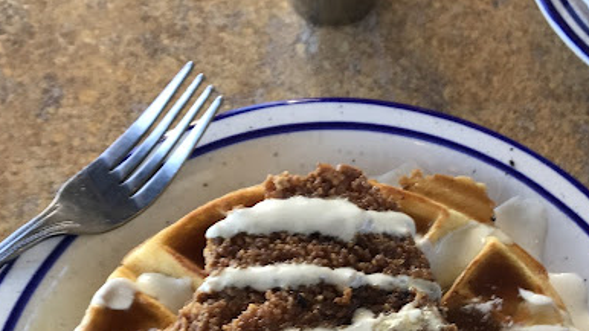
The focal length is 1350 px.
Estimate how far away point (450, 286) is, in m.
0.448
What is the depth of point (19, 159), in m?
0.517
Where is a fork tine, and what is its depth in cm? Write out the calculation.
Location: (176, 157)
Endpoints: (139, 205), (220, 98)
Apparent span = sqrt((220 - 139)^2 + (205 - 98)^2) = 134 px
True span ≈ 4.6 cm
Depth = focal length * true span / apparent span = 1350 * 4.6 / 134 = 46.3 cm
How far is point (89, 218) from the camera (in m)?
0.460
